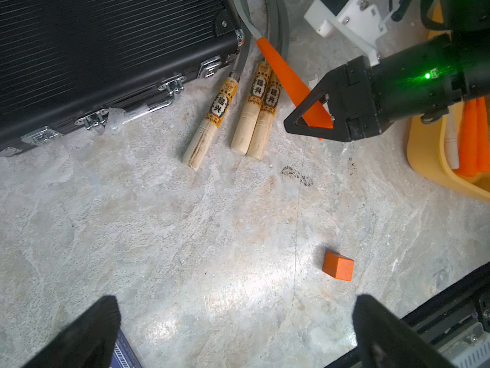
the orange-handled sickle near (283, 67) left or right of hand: Right
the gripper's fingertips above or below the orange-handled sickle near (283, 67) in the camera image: Below
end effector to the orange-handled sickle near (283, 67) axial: 249 millimetres
